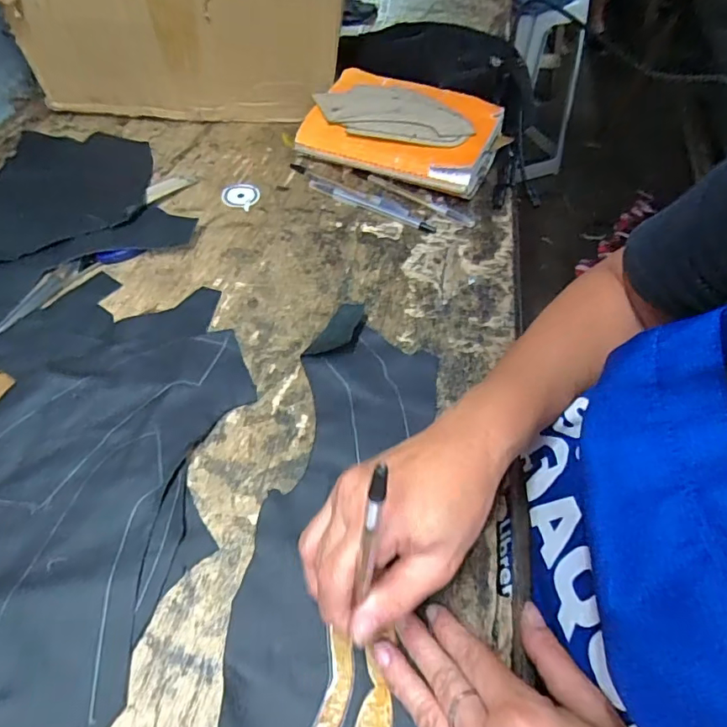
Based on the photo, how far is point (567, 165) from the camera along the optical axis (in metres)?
1.774

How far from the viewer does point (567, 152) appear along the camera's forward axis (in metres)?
1.769

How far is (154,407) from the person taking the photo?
0.361 m

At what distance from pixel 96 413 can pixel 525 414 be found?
28.8 centimetres

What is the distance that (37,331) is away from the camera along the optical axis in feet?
1.284

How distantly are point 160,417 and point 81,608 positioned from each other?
122 mm

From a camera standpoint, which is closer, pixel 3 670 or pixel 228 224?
pixel 3 670

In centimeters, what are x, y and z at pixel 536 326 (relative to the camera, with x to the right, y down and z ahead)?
(12.0, -2.7, 35.2)

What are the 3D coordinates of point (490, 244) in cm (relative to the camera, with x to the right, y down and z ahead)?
(12.4, -11.8, 49.0)

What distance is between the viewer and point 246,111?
591mm

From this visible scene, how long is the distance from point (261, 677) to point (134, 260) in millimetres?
354

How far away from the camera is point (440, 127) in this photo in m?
0.519

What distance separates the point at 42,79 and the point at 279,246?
0.371 meters

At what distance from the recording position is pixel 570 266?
1674mm

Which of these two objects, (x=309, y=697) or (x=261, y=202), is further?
(x=261, y=202)

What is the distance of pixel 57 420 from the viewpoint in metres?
0.350

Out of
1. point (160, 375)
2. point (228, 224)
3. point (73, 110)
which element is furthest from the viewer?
point (73, 110)

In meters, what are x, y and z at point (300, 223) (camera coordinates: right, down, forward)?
(-0.063, -0.141, 0.495)

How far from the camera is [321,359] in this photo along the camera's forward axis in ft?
1.286

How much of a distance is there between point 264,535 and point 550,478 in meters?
0.177

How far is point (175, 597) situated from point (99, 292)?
0.889ft

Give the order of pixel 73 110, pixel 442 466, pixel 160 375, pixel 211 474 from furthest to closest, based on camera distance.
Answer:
1. pixel 73 110
2. pixel 160 375
3. pixel 211 474
4. pixel 442 466

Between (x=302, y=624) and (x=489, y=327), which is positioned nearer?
(x=302, y=624)
